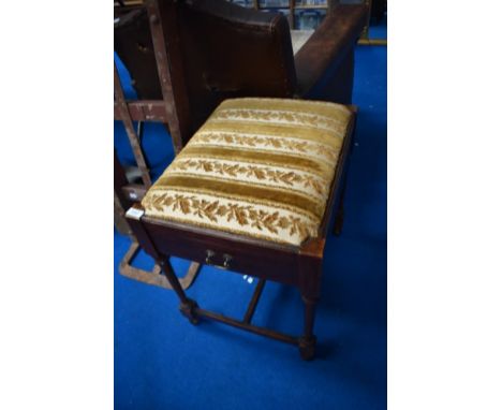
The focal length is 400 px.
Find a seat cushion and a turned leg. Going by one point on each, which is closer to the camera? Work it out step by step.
Seat cushion: pixel (255, 169), depth ≈ 78.4 cm
Turned leg: pixel (179, 292), depth ≈ 104.8 cm
Compare the depths: 78.4 < 104.8
Closer: seat cushion
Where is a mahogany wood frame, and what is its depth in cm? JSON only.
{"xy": [248, 260], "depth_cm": 76.1}
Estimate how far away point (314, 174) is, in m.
0.773
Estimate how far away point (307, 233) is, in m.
0.699
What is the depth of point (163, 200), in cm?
78.3
